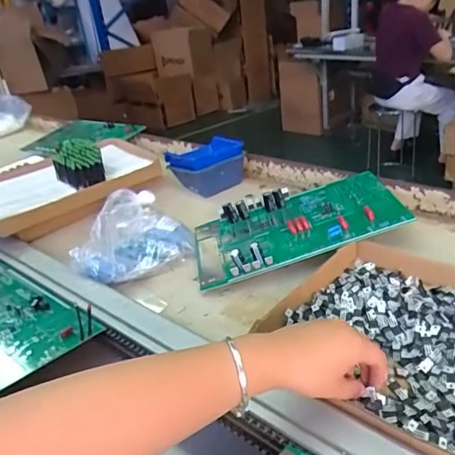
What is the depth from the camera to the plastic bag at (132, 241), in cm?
70.1
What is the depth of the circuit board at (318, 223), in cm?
71.0
